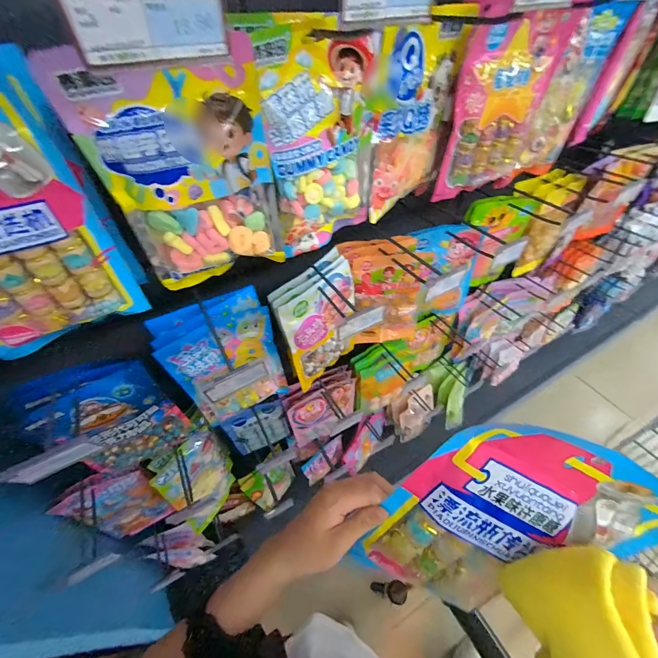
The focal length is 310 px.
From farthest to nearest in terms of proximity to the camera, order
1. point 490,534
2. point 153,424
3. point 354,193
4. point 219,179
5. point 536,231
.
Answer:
1. point 536,231
2. point 153,424
3. point 354,193
4. point 219,179
5. point 490,534

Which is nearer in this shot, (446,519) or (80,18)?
(80,18)

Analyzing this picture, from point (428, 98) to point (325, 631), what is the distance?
2.481ft

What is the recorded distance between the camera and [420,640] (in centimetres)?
100.8

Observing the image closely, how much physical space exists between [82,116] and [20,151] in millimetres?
57

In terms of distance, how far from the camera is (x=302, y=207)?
404 mm

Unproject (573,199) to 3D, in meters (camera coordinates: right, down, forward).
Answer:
(0.587, -0.311, 0.755)

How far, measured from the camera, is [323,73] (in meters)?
0.33

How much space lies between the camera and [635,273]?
1348mm

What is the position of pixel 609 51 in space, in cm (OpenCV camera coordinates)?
(46.7, -46.3, 52.3)

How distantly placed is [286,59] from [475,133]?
1.054 feet

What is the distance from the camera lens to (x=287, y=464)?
1005 mm

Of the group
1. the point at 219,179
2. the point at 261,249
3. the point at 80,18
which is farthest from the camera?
the point at 261,249

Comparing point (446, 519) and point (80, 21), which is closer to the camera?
point (80, 21)

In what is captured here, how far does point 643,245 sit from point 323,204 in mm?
1321

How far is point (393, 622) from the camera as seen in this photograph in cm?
105.5

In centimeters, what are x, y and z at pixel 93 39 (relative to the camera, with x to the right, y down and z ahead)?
(-12.2, -15.0, 16.3)

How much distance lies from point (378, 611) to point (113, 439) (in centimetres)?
112.3

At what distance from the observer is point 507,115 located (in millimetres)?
480

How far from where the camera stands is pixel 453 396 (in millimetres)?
1070

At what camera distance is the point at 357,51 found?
1.105 ft

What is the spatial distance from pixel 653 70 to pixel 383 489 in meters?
1.07

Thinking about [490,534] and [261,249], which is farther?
[261,249]
